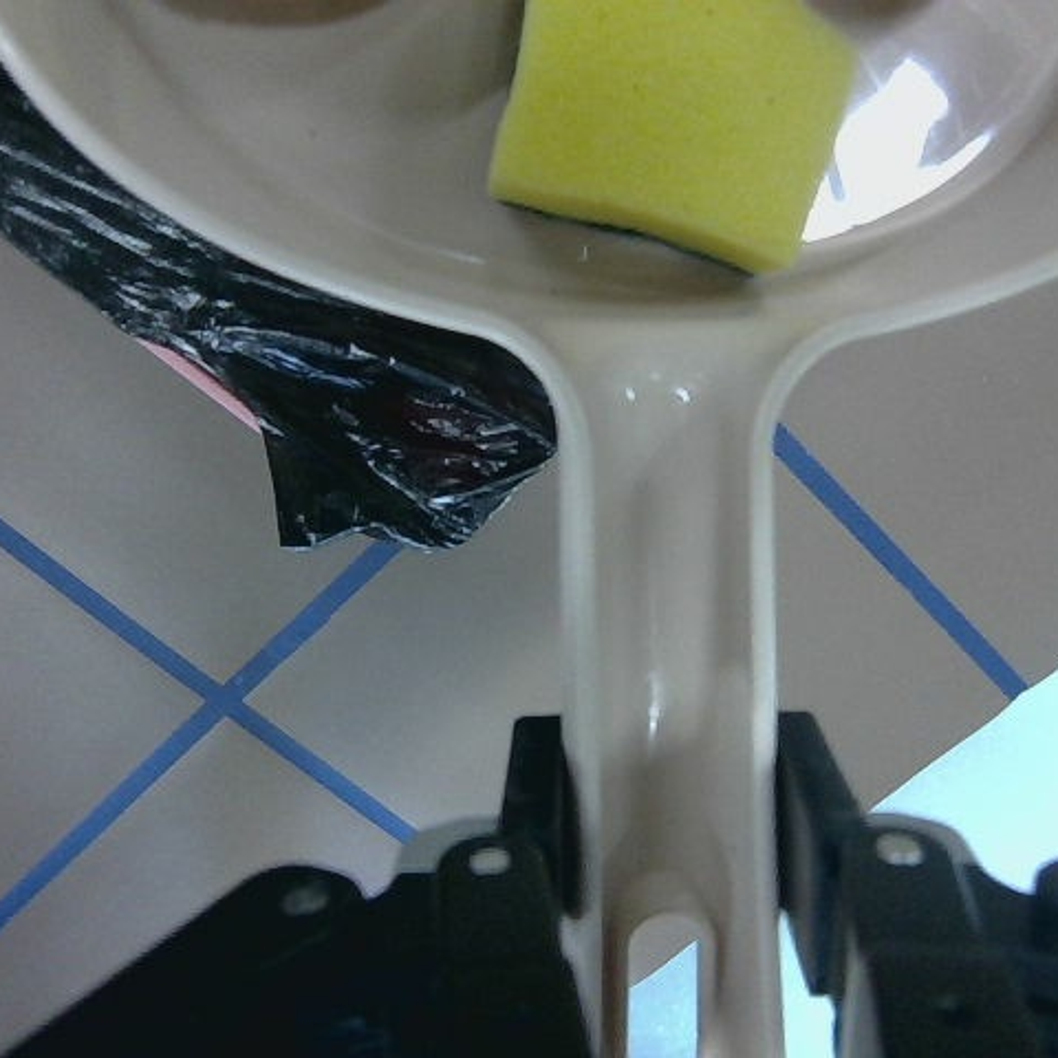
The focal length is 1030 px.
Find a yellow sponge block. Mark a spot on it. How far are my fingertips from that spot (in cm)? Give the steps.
Where the fingertips would meet: at (670, 776), depth ≈ 15.9 cm
Yellow sponge block: at (677, 122), depth ≈ 17.4 cm
Ahead = object depth − fingertip depth = 17.4 − 15.9 = 1.5 cm
Right of the fingertips ≈ 0.2 cm
Down from the fingertips ≈ -10.7 cm
Straight-line distance = √(ahead² + right² + down²) = √(1.5² + 0.2² + (-10.7)²) = 10.8 cm
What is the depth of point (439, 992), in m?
0.084
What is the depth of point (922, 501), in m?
0.407
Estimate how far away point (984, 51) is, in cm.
19.1
